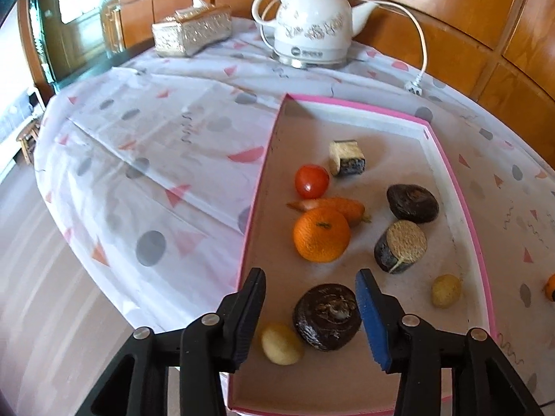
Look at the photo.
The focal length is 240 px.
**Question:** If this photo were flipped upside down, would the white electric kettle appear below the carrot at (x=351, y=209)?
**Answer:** Yes.

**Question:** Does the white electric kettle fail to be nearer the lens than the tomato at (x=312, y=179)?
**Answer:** Yes.

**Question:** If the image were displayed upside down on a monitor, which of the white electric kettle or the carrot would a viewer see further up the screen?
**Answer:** The carrot.

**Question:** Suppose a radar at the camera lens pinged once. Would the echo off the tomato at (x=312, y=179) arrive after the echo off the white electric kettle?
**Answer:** No.

